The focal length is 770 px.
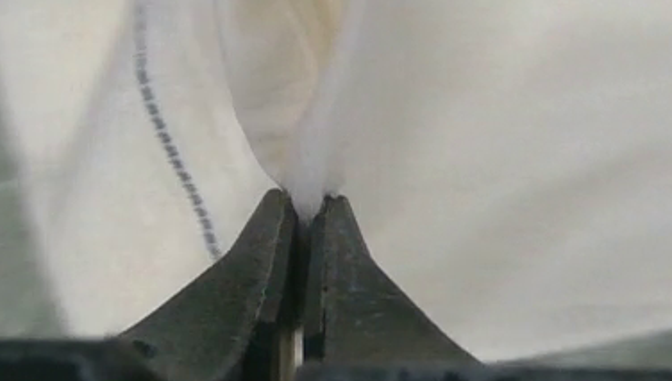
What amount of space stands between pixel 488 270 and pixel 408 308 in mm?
172

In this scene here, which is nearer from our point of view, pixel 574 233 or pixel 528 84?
pixel 528 84

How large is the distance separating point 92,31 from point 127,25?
0.012 meters

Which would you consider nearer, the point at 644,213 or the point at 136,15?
the point at 136,15

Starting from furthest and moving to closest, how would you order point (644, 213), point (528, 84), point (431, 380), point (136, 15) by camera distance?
point (644, 213), point (528, 84), point (136, 15), point (431, 380)

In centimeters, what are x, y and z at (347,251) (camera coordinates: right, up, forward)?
(0.2, -0.8, 10.9)

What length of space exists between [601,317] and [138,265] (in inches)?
6.11

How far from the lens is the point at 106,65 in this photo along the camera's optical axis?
0.218 meters

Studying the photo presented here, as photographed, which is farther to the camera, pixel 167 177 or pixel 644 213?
pixel 644 213

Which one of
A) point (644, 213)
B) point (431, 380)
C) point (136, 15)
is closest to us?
point (431, 380)

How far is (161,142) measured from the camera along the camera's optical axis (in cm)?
21.5

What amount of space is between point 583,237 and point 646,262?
0.025m

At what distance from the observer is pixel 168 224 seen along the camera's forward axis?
0.230 metres

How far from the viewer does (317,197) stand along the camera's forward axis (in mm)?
134

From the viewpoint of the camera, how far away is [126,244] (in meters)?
0.238

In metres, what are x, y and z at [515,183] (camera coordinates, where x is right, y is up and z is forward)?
(0.057, 0.003, 0.243)

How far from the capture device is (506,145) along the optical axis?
23.8cm

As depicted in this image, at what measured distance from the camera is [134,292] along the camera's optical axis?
0.246 meters

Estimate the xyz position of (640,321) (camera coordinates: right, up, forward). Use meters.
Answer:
(0.105, -0.045, 0.270)

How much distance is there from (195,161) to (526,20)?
0.103 metres

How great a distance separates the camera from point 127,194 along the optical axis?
0.752 ft

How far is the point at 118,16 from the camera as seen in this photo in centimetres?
21.3

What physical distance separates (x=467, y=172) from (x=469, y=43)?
41mm
